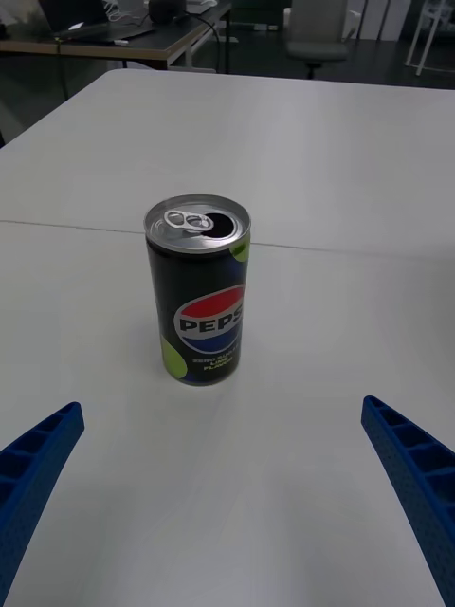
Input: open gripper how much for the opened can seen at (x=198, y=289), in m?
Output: The opened can seen at (x=198, y=289): about 0.047 meters.
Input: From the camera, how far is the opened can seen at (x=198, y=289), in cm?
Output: Close to 17.9 centimeters.
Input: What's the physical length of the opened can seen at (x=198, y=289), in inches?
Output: I'd say 4.5 inches.
